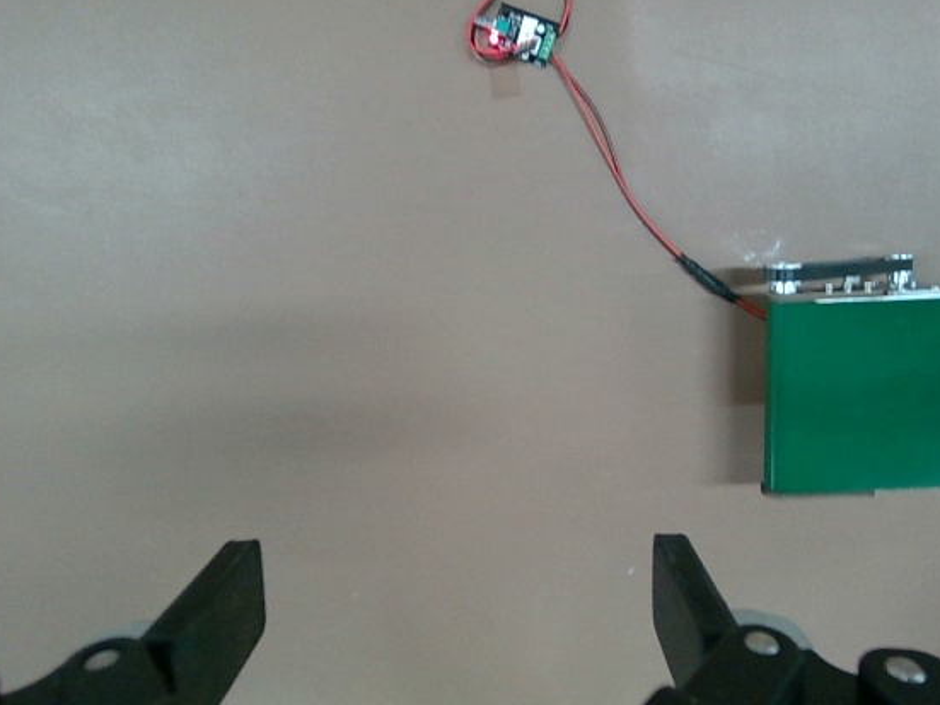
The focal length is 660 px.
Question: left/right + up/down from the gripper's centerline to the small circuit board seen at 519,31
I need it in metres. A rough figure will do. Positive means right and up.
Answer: 0.02, 0.24

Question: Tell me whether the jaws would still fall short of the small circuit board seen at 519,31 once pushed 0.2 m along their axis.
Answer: yes

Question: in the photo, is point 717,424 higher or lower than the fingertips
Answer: higher

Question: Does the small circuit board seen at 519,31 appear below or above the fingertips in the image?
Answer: above

